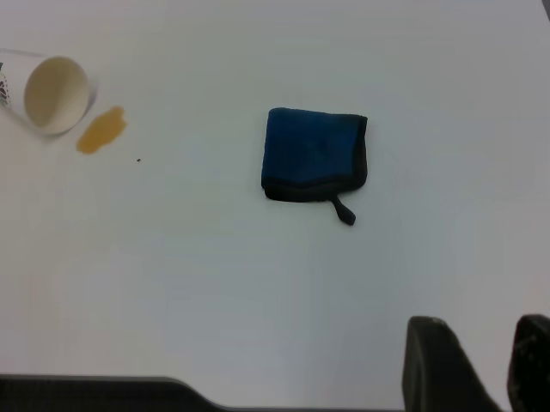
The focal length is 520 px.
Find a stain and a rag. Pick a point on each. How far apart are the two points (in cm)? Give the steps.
Stain: at (100, 130), depth ≈ 63.0 cm
Rag: at (314, 154), depth ≈ 58.1 cm
Difference across the image ≈ 25.4 cm
Depth difference = 63.0 - 58.1 = 4.9 cm
Distance = √(difference across the image² + depth difference²) = √(25.4² + 4.9²) = 25.9 cm
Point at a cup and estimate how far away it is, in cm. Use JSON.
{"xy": [53, 94], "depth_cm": 62.3}
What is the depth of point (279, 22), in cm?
72.2
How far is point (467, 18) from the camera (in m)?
0.715
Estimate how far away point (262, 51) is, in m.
0.694
